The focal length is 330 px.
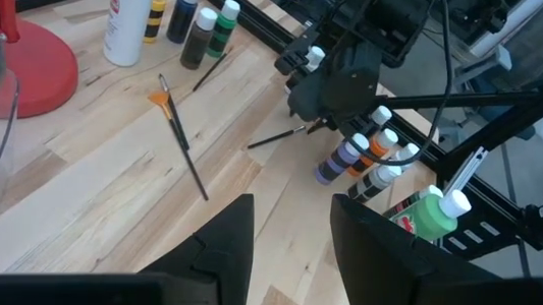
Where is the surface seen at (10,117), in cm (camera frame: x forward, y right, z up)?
(34.6, -27.8, 3.8)

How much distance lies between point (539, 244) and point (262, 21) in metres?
0.78

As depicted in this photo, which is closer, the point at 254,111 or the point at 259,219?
the point at 259,219

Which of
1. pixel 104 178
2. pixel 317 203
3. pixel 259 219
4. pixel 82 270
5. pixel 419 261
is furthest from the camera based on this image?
pixel 317 203

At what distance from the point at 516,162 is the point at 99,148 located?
3692 mm

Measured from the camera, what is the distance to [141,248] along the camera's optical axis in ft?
1.14

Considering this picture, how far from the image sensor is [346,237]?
0.09 m

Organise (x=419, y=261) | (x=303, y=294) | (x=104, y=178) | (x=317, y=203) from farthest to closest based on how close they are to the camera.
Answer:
(x=317, y=203) → (x=303, y=294) → (x=104, y=178) → (x=419, y=261)

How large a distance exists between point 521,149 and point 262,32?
144.83 inches

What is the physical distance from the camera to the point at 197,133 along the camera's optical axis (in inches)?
18.67

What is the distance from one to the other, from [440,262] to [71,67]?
1.532 feet

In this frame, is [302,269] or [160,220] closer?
[160,220]

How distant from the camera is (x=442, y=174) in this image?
0.70 m

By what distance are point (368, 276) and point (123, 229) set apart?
0.33m

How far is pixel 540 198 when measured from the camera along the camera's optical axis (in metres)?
2.86

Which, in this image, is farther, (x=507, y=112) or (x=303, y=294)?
(x=507, y=112)

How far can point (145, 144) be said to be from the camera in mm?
424

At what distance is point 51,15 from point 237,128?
1.047 ft

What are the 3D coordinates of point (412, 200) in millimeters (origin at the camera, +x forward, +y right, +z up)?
(506, 215, -74)

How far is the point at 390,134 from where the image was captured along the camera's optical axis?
1.726 feet

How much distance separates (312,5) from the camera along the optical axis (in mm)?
2480

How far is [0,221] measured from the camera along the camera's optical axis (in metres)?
0.30

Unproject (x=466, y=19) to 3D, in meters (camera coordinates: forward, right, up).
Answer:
(1.712, 1.018, 0.696)
